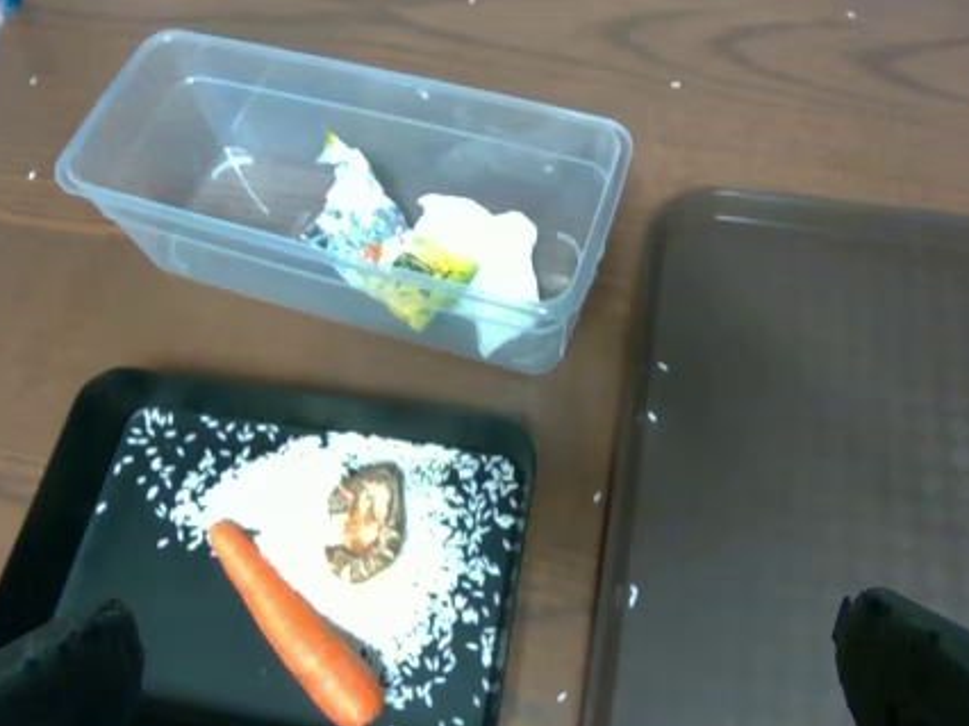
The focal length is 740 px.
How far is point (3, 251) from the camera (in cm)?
52.4
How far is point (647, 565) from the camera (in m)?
0.401
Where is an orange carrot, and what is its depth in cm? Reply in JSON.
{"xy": [330, 670], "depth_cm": 36.5}
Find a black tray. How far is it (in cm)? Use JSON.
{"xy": [224, 702], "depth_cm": 38.4}
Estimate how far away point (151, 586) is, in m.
0.412
